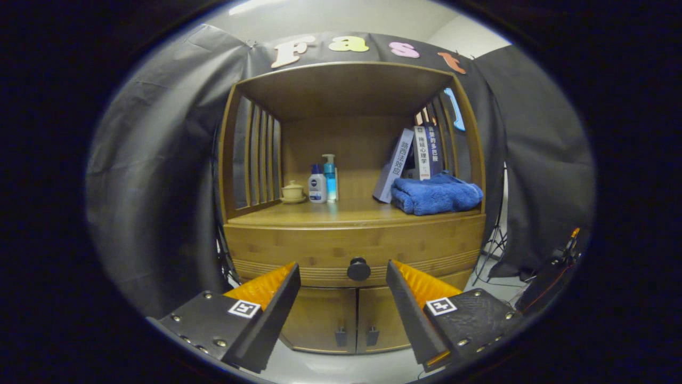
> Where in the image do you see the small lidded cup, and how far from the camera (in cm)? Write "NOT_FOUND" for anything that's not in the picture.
(293, 191), 55.3 cm
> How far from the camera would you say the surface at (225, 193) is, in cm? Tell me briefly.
The depth of the surface at (225, 193) is 30.6 cm.
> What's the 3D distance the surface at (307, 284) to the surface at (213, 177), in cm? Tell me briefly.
distance from the surface at (307, 284) to the surface at (213, 177) is roughly 68.6 cm
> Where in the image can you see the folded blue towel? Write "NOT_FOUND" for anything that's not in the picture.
(436, 195)
